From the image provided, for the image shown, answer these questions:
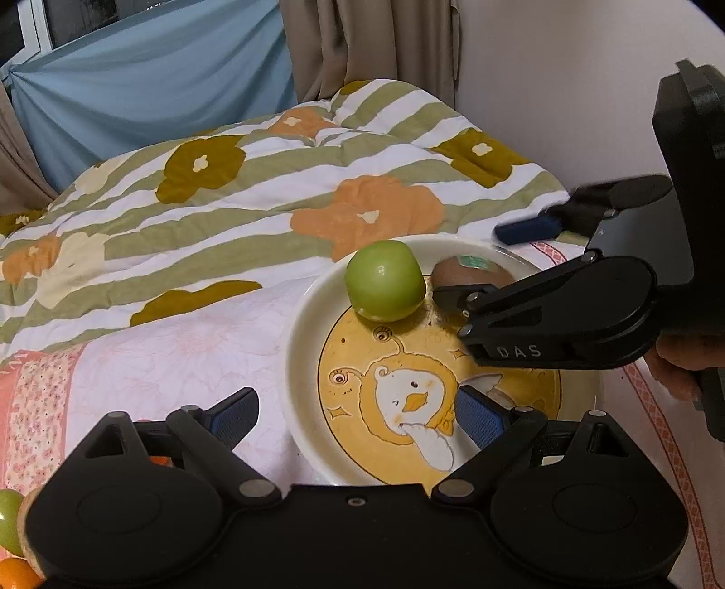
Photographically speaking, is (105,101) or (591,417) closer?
(591,417)

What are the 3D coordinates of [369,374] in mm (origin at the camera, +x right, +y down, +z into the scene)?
(8, 37, 212)

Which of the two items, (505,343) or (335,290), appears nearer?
(505,343)

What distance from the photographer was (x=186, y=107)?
1.01m

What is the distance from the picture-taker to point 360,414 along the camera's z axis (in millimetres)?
196

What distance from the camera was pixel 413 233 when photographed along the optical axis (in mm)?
573

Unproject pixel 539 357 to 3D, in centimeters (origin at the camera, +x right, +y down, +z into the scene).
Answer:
(7.1, 1.6, 11.6)

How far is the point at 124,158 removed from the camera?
0.79 m

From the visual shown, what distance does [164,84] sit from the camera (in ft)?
2.95

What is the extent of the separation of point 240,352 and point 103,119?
137.9 centimetres

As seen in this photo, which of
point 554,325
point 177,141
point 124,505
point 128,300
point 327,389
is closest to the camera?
point 124,505

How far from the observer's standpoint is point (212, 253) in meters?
0.56

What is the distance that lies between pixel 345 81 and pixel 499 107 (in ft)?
1.73

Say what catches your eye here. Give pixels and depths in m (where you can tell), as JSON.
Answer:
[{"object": "green fruit", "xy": [8, 521]}, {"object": "wall", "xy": [566, 90], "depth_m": 0.632}, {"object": "striped floral quilt", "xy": [272, 181], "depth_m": 0.653}, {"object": "white plate", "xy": [303, 335], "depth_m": 0.209}, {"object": "green apple", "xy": [385, 281], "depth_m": 0.202}]

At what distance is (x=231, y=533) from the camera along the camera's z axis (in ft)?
0.16

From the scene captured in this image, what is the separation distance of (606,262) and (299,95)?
124.9 centimetres

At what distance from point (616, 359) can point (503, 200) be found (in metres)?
0.60

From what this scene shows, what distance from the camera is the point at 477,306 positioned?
154mm
